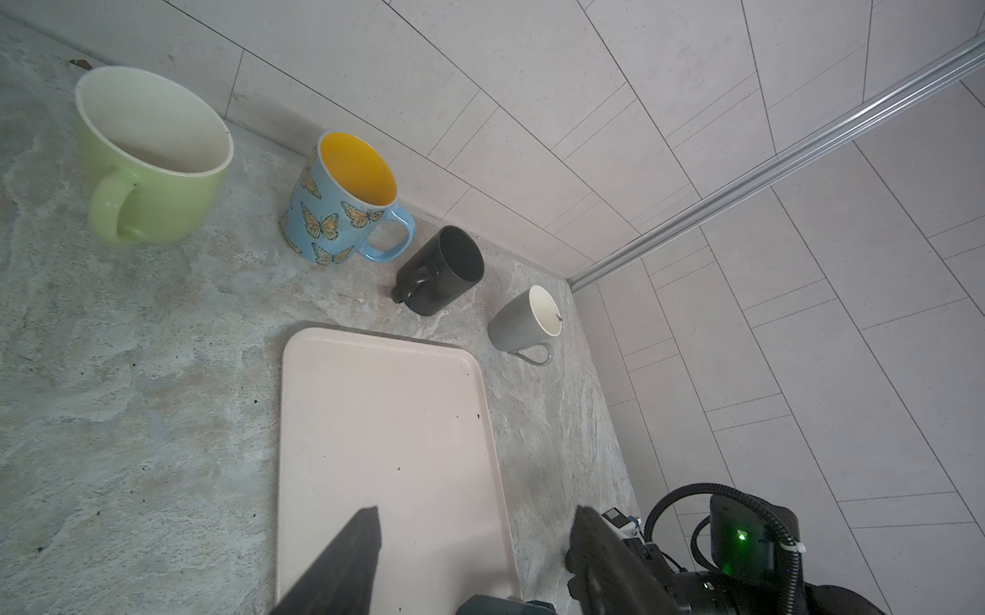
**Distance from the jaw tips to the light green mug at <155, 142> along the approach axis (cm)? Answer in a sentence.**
The gripper's remaining advance to be level with the light green mug at <155, 142> is 25.0 cm.

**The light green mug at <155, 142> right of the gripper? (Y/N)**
N

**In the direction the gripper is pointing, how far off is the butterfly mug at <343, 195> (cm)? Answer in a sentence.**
For the fingertips to be even with the butterfly mug at <343, 195>, the arm must advance 28.2 cm.

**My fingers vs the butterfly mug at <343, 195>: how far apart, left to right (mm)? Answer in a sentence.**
Centering the tool tip on the butterfly mug at <343, 195> calls for a sideways translation of 120 mm to the left.

